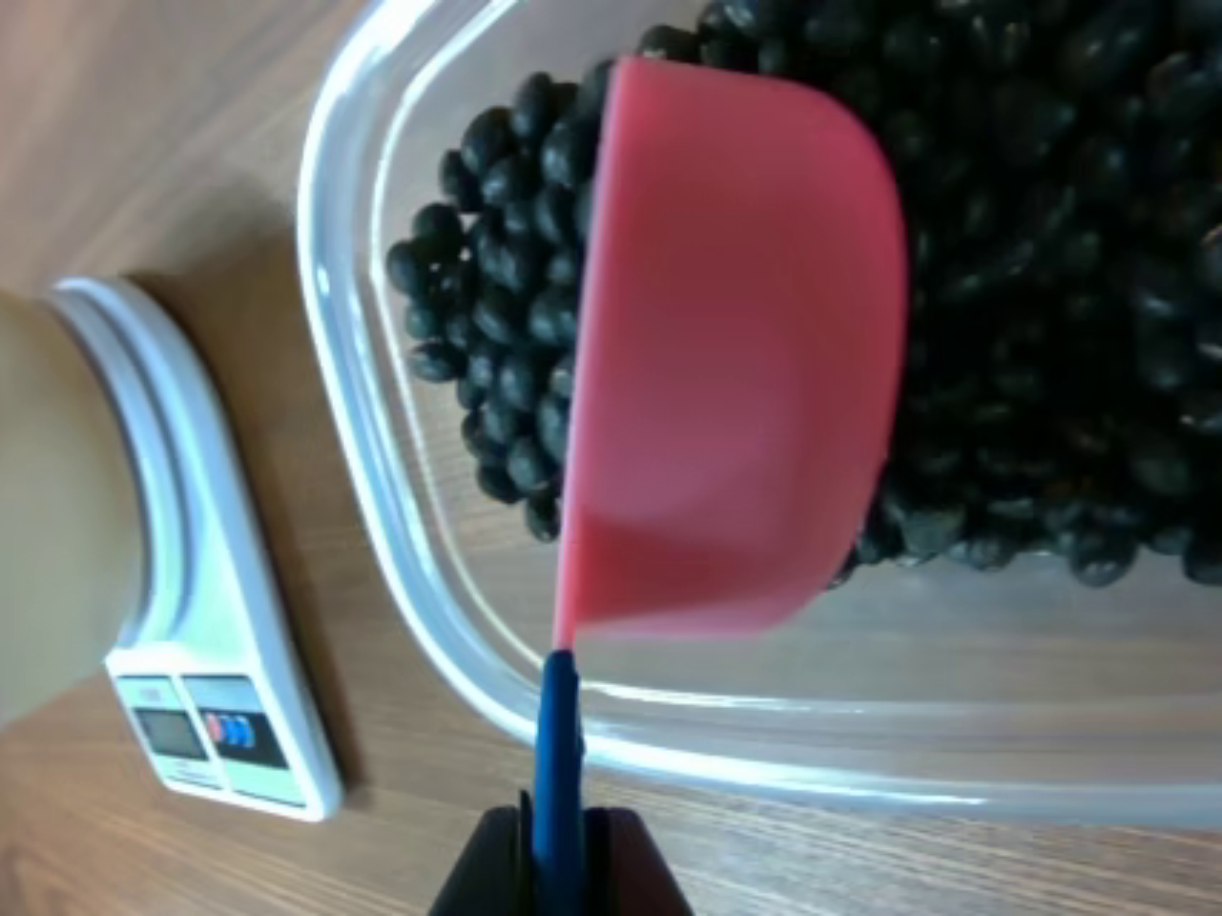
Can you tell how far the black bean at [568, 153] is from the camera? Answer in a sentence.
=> The black bean at [568, 153] lies at roughly 0.131 metres from the camera.
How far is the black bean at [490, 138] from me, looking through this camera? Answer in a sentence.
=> The image puts the black bean at [490, 138] at a depth of 0.143 metres.
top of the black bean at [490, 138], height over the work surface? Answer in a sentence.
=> Measured up from the work surface, the highest point of the black bean at [490, 138] is at 0.058 metres.
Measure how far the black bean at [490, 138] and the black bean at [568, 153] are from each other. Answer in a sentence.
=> The real-world distance between the black bean at [490, 138] and the black bean at [568, 153] is approximately 0.018 metres.
